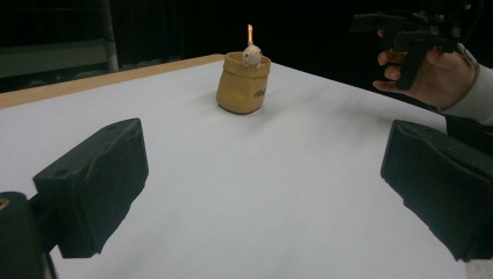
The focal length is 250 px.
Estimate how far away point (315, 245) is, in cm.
21.1
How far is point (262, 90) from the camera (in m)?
0.40
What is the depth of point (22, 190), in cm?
21.7
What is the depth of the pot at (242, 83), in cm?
38.3
